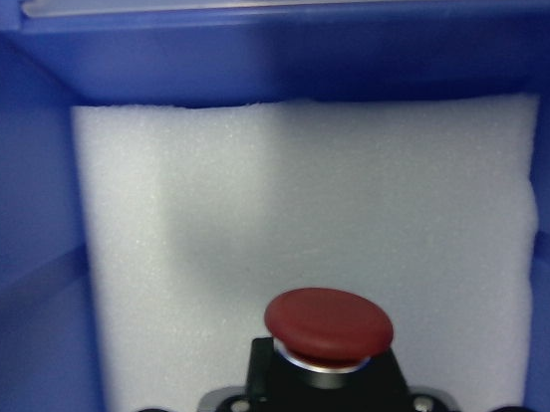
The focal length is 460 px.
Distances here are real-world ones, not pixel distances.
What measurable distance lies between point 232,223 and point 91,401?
0.290 ft

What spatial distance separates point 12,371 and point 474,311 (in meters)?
0.161

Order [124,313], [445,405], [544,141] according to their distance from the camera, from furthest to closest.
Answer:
[124,313] > [544,141] > [445,405]

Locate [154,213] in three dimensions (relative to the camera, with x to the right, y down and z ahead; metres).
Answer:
(-0.045, 0.003, 0.177)

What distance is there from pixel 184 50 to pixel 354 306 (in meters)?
0.092

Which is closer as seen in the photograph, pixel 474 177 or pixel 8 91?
pixel 8 91

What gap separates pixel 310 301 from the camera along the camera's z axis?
13.3 cm

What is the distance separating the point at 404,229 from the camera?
0.175 m

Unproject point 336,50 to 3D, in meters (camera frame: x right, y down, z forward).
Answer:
(0.019, -0.049, 0.143)

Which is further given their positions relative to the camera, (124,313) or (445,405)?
(124,313)

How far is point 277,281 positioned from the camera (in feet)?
0.592

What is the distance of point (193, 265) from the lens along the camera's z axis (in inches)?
7.10

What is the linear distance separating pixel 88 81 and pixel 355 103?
0.306 ft

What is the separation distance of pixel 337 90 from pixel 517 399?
14.5 centimetres

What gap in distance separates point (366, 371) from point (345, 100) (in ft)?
0.319

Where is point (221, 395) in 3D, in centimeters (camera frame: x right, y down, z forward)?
(-1.3, 4.6, 11.4)

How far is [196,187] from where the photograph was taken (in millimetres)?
175

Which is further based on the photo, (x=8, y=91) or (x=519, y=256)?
(x=519, y=256)

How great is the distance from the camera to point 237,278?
0.593 feet

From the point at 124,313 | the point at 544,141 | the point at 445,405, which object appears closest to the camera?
the point at 445,405

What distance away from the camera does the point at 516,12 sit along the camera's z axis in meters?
0.127

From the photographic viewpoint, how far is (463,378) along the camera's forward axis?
7.31 inches

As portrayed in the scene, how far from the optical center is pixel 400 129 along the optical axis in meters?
0.168
